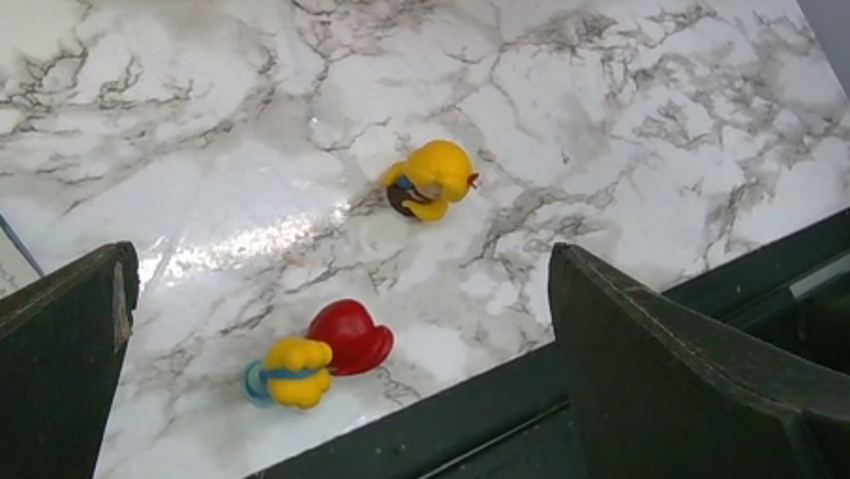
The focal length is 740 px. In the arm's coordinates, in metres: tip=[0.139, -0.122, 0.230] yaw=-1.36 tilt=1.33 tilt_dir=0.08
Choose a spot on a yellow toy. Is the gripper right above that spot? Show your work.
Yellow toy: at (434, 177)
Going straight down, the gripper lands at: (129, 397)
Error right in the picture ≈ 0.133 m
Error up in the picture ≈ 0.115 m
Picture right, in the arm's axes = (cos(yaw), sin(yaw)) = (cos(-1.36), sin(-1.36)) = (0.209, -0.978)
Picture up, in the arm's axes = (-sin(yaw), cos(yaw)) = (0.978, 0.209)
Move = error right * picture right + error up * picture up = 0.133 * (0.209, -0.978) + 0.115 * (0.978, 0.209) = (0.140, -0.106) m
Target = tip + move = (0.139, -0.122) + (0.140, -0.106) = (0.279, -0.228) m
Distance to move = sqrt(0.140^2 + (-0.106)^2) = 0.176 m
Lined up (within 0.02 m)? 0.176 >= 0.02, so no
